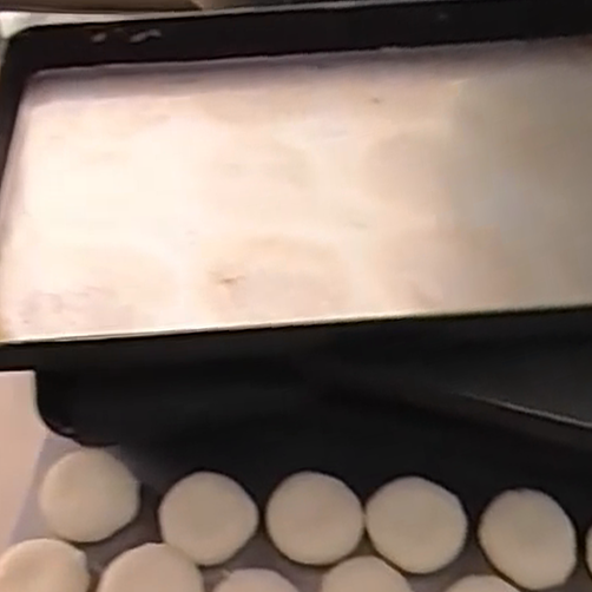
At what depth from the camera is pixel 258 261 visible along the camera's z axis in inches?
25.88

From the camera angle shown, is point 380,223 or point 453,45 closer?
point 380,223

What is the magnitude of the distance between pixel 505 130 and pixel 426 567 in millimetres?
374

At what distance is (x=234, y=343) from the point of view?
56.2 centimetres

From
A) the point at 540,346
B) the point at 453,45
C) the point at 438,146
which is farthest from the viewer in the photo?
the point at 453,45

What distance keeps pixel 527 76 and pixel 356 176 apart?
0.765 feet

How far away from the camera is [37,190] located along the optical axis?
724mm

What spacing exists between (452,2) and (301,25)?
14.8 cm

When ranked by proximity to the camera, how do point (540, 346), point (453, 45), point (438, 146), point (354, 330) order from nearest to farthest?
point (354, 330)
point (540, 346)
point (438, 146)
point (453, 45)

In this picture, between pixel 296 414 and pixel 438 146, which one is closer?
pixel 296 414

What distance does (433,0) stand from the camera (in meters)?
0.82

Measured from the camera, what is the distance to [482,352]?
622mm

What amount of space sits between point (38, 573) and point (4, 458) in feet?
3.75

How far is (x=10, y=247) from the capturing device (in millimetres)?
677

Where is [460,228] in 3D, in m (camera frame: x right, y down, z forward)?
(0.124, -0.052, 0.663)

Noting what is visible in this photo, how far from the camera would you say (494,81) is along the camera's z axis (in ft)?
2.71

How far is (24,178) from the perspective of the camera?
731 millimetres

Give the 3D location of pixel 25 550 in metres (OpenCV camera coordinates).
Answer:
(-0.193, 0.180, 0.627)

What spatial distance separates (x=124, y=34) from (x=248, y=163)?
8.54 inches

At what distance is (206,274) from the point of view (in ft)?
2.10

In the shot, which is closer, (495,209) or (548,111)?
(495,209)

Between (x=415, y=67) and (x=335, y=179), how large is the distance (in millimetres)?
192

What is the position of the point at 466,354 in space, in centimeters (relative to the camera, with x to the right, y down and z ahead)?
(11.9, 4.0, 62.5)
